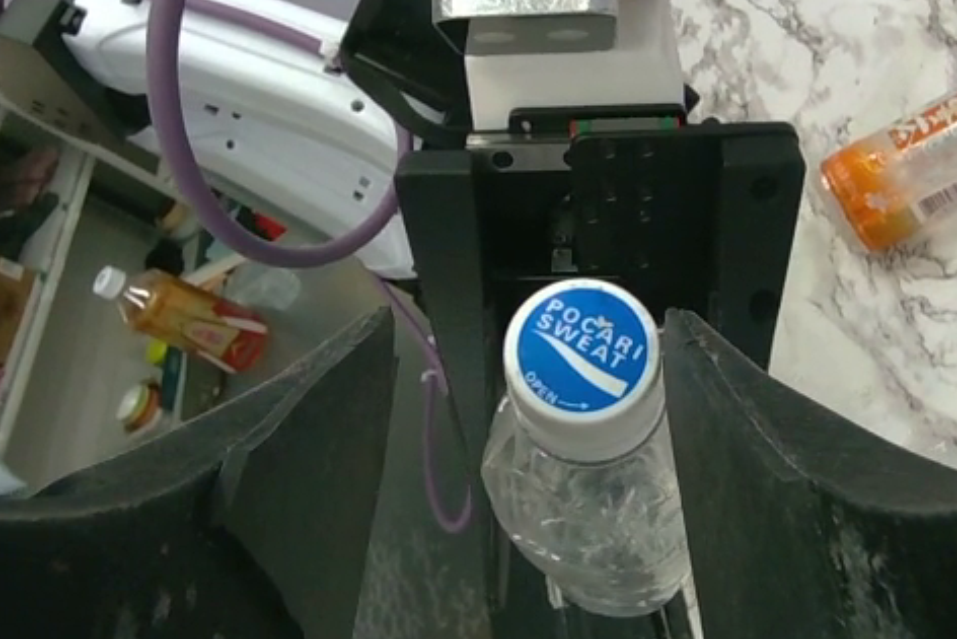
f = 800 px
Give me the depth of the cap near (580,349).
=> roughly 14.7 cm
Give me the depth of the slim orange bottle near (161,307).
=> roughly 82.9 cm
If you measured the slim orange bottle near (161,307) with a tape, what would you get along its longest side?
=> roughly 19.0 cm
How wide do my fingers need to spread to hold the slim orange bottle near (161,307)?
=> roughly 6.4 cm
